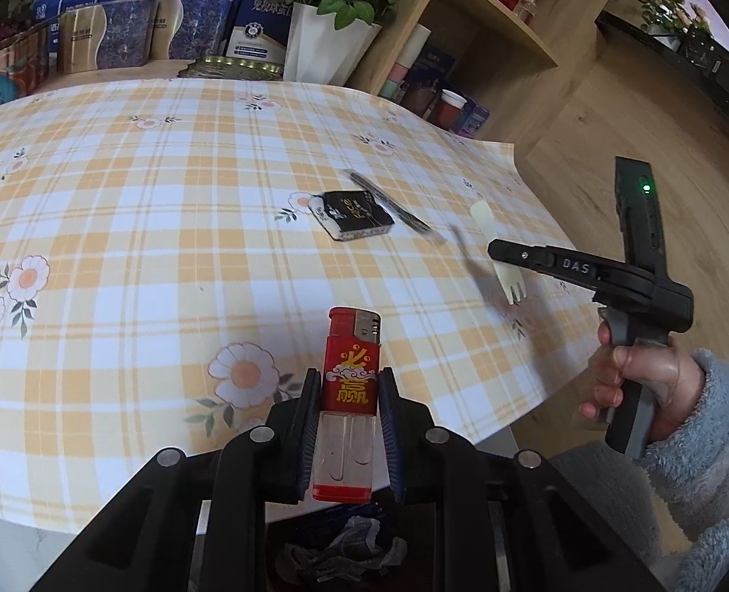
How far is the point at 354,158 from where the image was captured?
14.16 inches

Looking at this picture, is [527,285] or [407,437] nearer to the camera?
[407,437]

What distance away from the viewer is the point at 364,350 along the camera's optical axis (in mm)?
130

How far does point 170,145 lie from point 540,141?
922 mm

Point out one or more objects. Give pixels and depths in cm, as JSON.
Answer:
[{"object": "red lighter", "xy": [353, 360], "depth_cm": 12.7}]

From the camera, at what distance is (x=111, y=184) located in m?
0.18

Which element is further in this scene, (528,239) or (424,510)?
(528,239)

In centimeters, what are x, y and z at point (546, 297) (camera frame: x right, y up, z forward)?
(25.2, -0.2, 37.7)

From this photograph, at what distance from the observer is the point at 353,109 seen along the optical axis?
48.2 cm

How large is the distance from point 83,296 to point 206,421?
113 mm

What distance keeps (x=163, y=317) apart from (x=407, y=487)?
6.31 inches

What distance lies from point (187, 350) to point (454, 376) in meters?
0.19

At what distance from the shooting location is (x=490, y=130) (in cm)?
75.8

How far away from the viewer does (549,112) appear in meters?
0.64

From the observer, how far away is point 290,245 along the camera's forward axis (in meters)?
0.23

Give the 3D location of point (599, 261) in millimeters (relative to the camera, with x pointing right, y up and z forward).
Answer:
(152, 22, 158)

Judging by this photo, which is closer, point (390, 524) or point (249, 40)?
point (390, 524)

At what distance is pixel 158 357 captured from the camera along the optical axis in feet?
0.47
